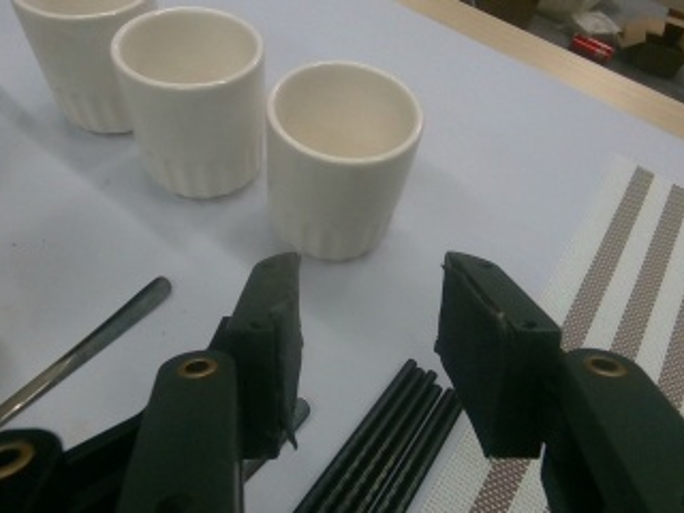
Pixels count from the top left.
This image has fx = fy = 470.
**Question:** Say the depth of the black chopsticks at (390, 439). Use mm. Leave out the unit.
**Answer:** 175

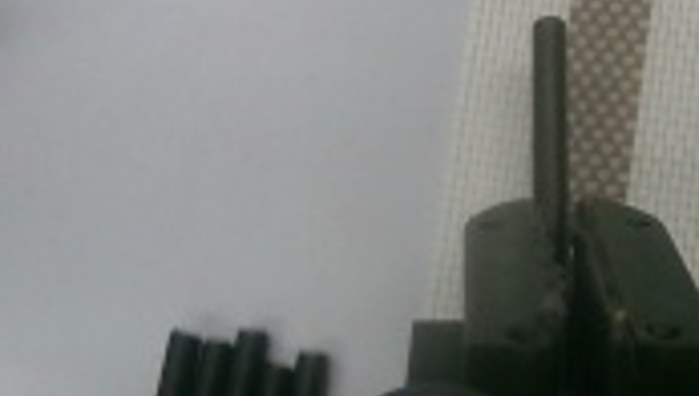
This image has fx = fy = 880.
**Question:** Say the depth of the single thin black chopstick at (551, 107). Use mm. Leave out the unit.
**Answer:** 120

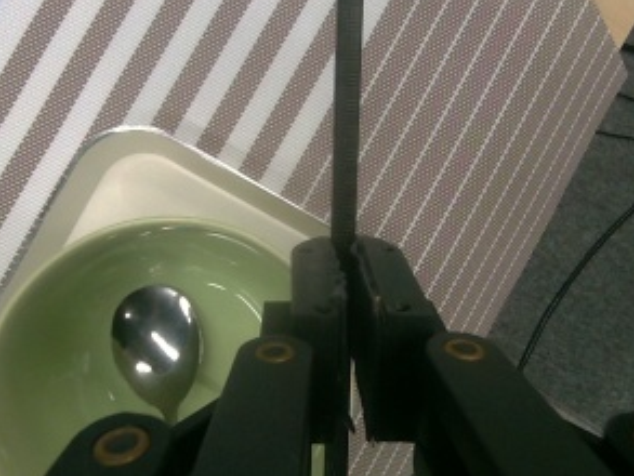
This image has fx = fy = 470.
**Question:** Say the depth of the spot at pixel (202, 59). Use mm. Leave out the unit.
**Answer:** 217

